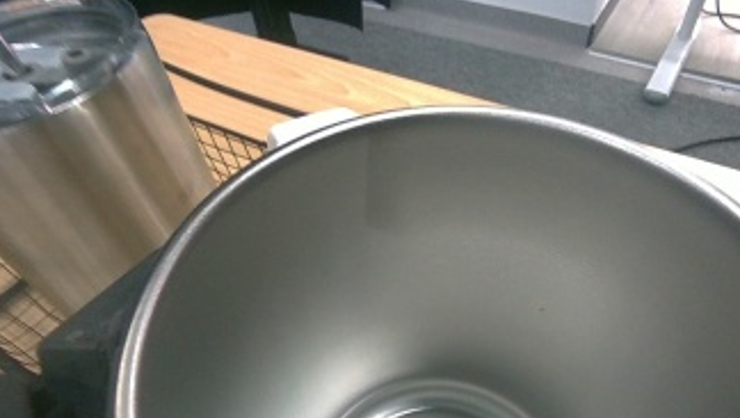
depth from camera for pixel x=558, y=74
approx. 1605 millimeters
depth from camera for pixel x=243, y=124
approx. 420 millimeters
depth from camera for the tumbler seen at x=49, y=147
approx. 168 millimeters
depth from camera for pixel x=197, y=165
approx. 216 millimeters
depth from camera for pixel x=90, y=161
approx. 176 millimeters
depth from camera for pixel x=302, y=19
approx. 1942 millimeters
